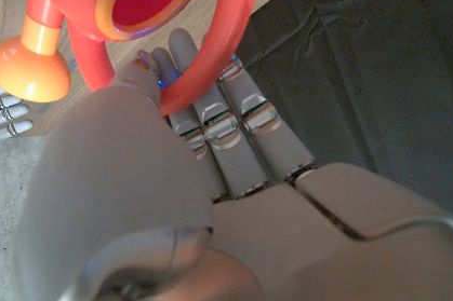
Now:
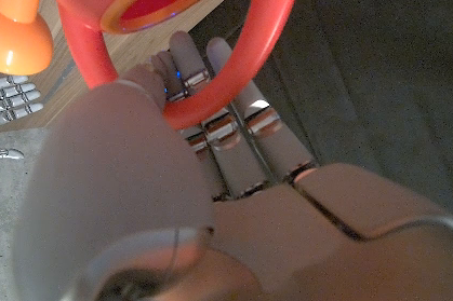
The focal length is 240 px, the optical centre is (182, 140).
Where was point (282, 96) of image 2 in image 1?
[350, 142]
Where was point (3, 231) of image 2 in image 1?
out of view
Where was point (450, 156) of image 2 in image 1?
out of view
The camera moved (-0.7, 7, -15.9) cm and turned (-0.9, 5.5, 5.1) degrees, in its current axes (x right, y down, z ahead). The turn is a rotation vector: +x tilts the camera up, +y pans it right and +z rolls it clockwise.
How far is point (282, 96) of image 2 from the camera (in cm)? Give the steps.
Match in image 1: (350, 142)
Lens distortion: small
Without the rotation = (350, 142) rotated by (0.9, -5.5, -5.1) degrees = (317, 125)
Disparity in x = 317 - 282 = 35 px
Pixels from centre = 317 - 182 = 135 px
Depth = (focal length * move right - pixels from centre * move ahead) / disparity = (240 * (-0.7) - 135 * (-15.9)) / 35 = (-168 - (-2146.5)) / 35 = 1978.5 / 35 = 56.5 cm
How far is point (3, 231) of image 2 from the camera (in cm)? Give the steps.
Match in image 1: out of view, so can't triangulate
Depth: about 79.1 cm
